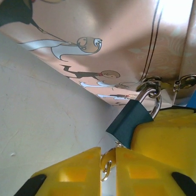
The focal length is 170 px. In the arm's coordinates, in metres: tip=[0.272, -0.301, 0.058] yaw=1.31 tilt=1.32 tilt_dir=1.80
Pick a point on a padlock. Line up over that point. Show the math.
Padlock: pixel (130, 119)
Where the gripper would land: (108, 155)
Error right in the picture ~ 0.004 m
Error up in the picture ~ 0.020 m
Picture right, in the arm's axes = (cos(yaw), sin(yaw)) = (cos(1.31), sin(1.31)) = (0.258, 0.966)
Picture up, in the arm's axes = (-sin(yaw), cos(yaw)) = (-0.966, 0.258)
Move = error right * picture right + error up * picture up = 0.004 * (0.258, 0.966) + 0.020 * (-0.966, 0.258) = (-0.018, 0.009) m
Goal = tip + move = (0.272, -0.301) + (-0.018, 0.009) = (0.254, -0.292) m
Length of the move = sqrt((-0.018)**2 + 0.009**2) = 0.02012 m
Lined up before the move (within 0.02 m)? 0.02012 >= 0.02, so no
